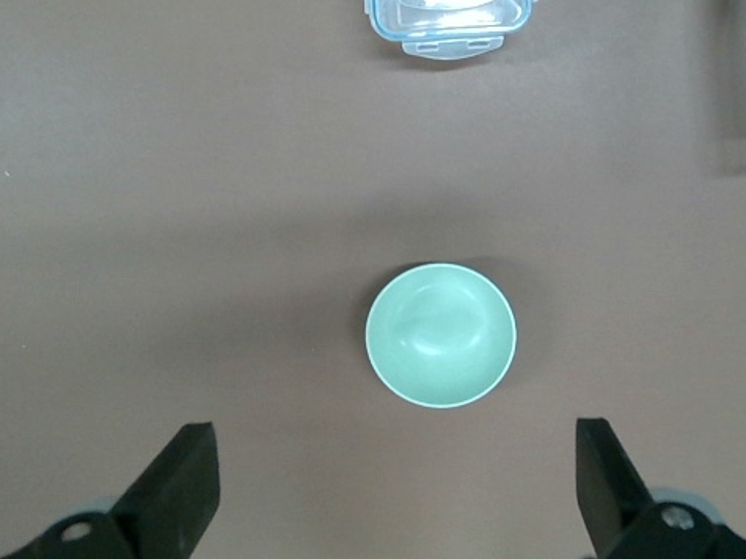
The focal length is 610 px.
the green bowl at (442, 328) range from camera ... 23.2 inches
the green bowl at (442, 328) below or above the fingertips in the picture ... above
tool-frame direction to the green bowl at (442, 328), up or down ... down
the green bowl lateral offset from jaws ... 0.8 inches right
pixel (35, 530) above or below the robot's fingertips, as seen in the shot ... below
